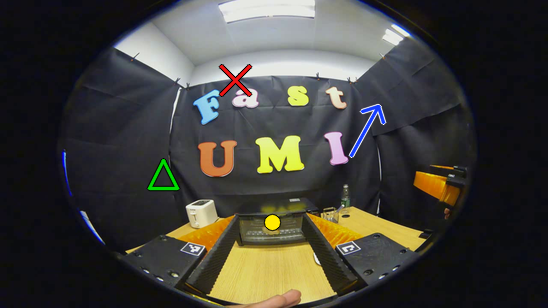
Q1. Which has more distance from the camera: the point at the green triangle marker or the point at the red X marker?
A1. the point at the red X marker

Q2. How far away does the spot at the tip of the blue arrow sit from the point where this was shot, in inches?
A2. ~33.3 inches

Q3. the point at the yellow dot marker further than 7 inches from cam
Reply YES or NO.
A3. YES

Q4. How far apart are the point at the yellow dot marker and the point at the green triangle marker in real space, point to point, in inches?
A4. ~34.1 inches

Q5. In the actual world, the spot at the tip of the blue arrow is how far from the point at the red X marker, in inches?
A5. ~51.9 inches

